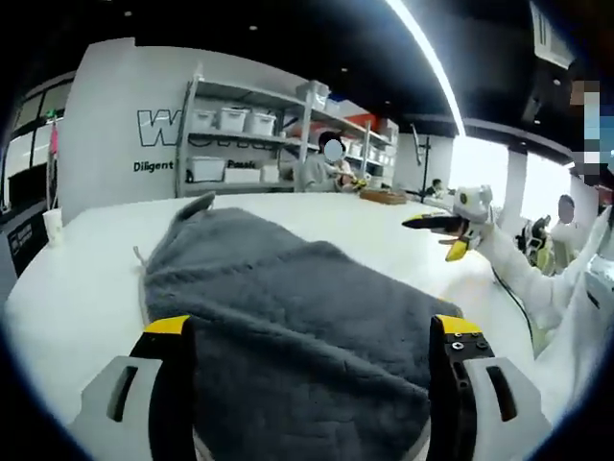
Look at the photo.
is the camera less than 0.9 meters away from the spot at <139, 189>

No

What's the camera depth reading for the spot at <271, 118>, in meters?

About 2.07 meters

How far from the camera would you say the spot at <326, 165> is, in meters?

About 1.79 meters

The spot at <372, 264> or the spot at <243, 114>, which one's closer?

The spot at <372, 264>

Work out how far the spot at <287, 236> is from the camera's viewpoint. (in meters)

About 0.44 meters

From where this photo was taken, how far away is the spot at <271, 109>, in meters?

About 2.65 meters

